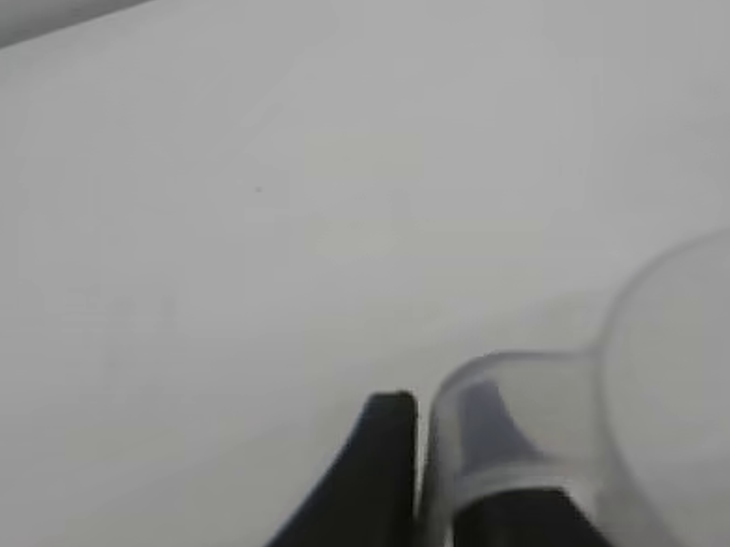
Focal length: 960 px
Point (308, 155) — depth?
Approx. 28.5 centimetres
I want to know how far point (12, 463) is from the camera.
Approx. 24.5 centimetres
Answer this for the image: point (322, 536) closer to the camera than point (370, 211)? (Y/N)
Y
